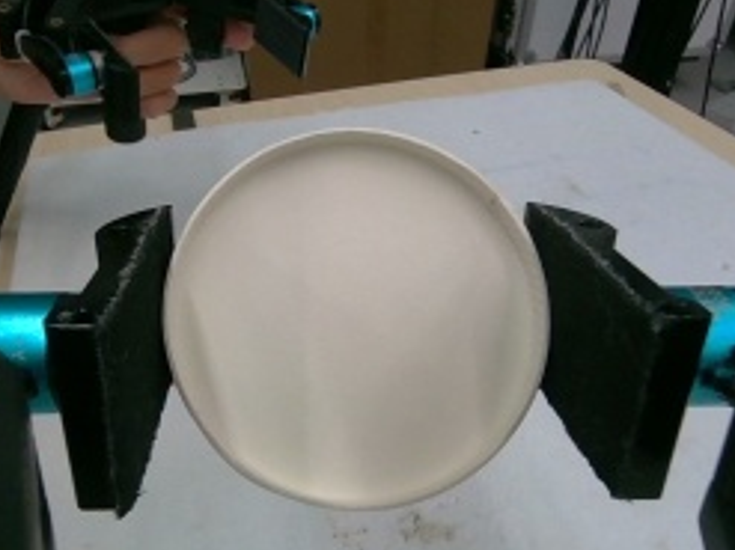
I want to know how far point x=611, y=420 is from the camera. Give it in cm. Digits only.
8.3
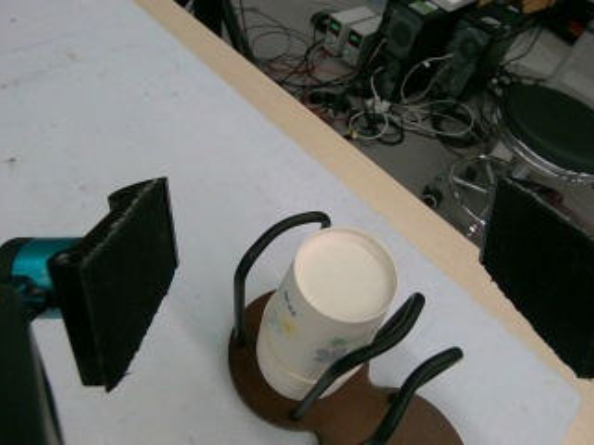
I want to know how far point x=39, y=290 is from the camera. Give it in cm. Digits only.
7.4
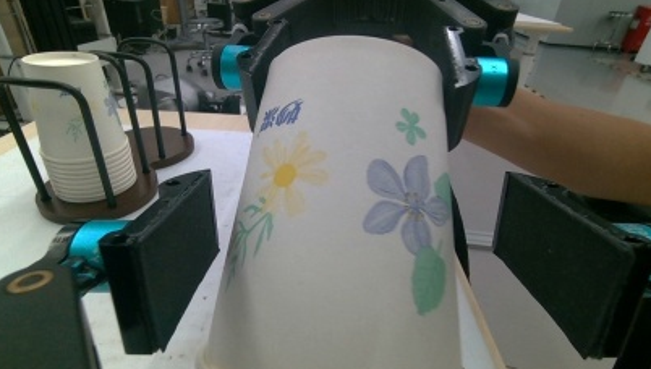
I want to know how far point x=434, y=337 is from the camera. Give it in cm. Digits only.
7.6
